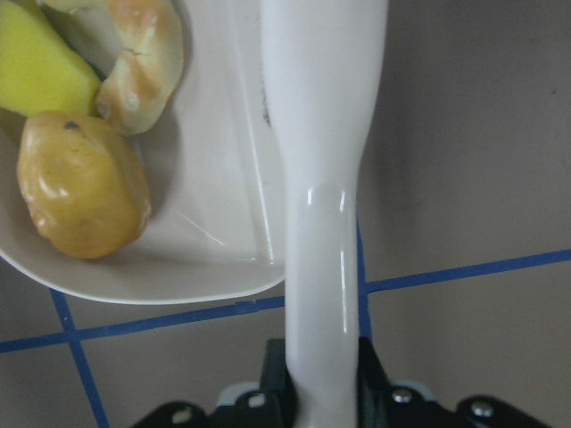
(1) Camera distance of pixel (409,44) (centimeters)? Reply in plain English.
Solution: Pixel (409,44) sits about 28.4 cm away.
(2) Camera distance of pixel (54,160) (centimeters)? Reply in plain English.
Solution: Pixel (54,160) sits about 21.8 cm away.
(3) Camera distance of pixel (243,179) (centimeters)? Reply in plain English.
Solution: Pixel (243,179) sits about 29.2 cm away.
(4) Camera distance of pixel (181,125) (centimeters)? Reply in plain English.
Solution: Pixel (181,125) sits about 28.1 cm away.
(5) Camera distance of pixel (310,379) (centimeters)? Reply in plain English.
Solution: Pixel (310,379) sits about 13.3 cm away.
(6) Camera distance of pixel (441,302) (centimeters)? Reply in plain English.
Solution: Pixel (441,302) sits about 34.4 cm away.
(7) How far is pixel (181,125) located from pixel (310,379) (centimeters)? Reply in plain English.
Solution: roughly 20.3 cm
